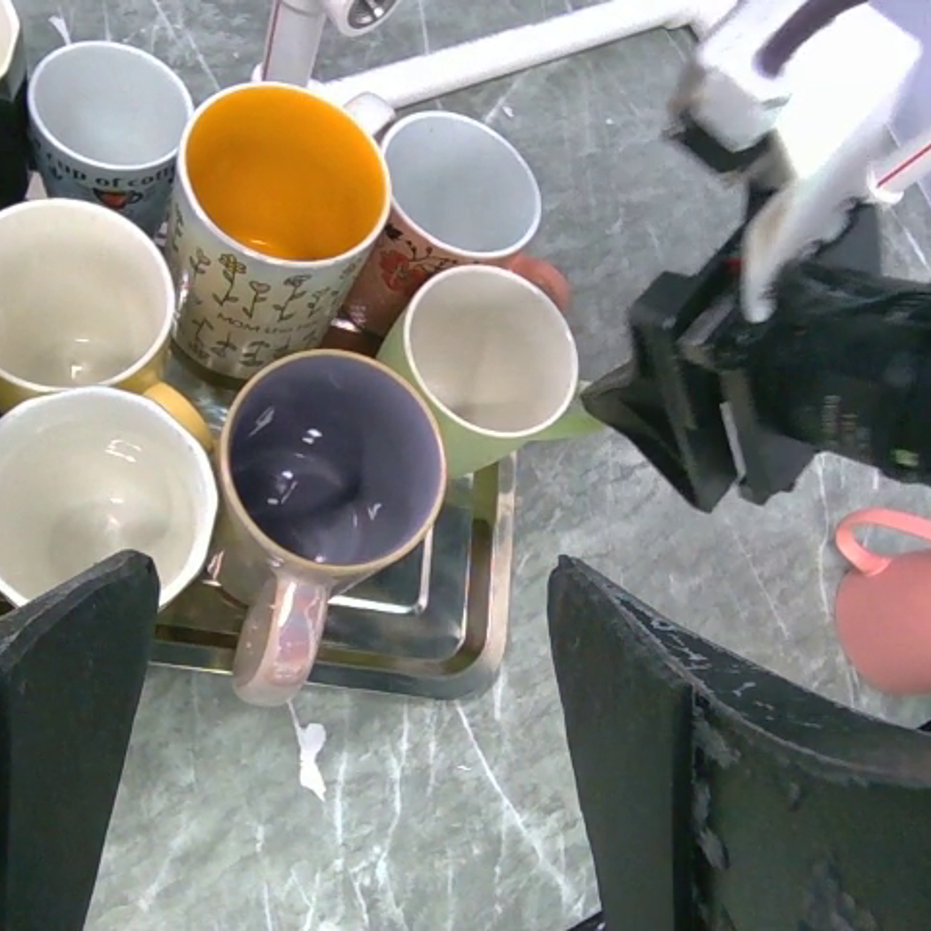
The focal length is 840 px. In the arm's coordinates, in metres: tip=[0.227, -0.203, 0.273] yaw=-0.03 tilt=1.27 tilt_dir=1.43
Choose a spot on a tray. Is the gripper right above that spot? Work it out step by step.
Tray: at (417, 625)
Spot straight below the gripper: (184, 699)
Gap right in the image ≈ 0.112 m
Gap up in the image ≈ 0.040 m
Image right, in the arm's axes = (cos(yaw), sin(yaw)) = (cos(-0.03), sin(-0.03)) = (1.000, -0.030)
Image up, in the arm's axes = (-sin(yaw), cos(yaw)) = (0.030, 1.000)
Move = gap right · image right + gap up · image up = 0.112 · (1.000, -0.030) + 0.040 · (0.030, 1.000) = (0.113, 0.037) m
New position = tip + move = (0.227, -0.203) + (0.113, 0.037) = (0.340, -0.166) m
Length of the move = √(0.113² + 0.037²) = 0.119 m
Lined up (within 0.02 m)? 0.119 ≥ 0.02, so no
